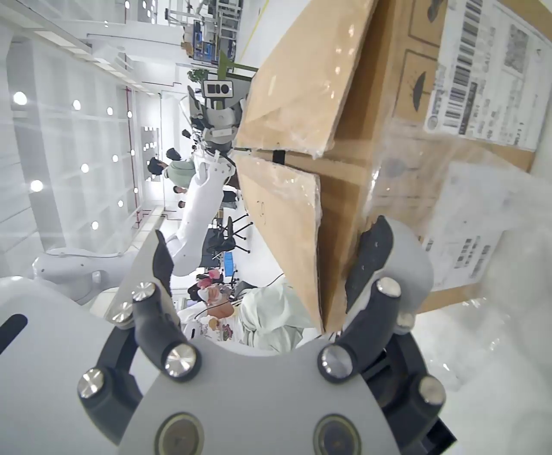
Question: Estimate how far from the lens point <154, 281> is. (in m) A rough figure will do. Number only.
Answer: 0.08

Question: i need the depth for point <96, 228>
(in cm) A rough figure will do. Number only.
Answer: 513

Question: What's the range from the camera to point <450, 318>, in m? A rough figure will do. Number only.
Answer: 0.20

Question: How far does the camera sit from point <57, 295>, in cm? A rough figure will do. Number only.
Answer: 33

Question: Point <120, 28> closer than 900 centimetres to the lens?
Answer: yes

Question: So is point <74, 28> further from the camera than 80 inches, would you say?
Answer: yes

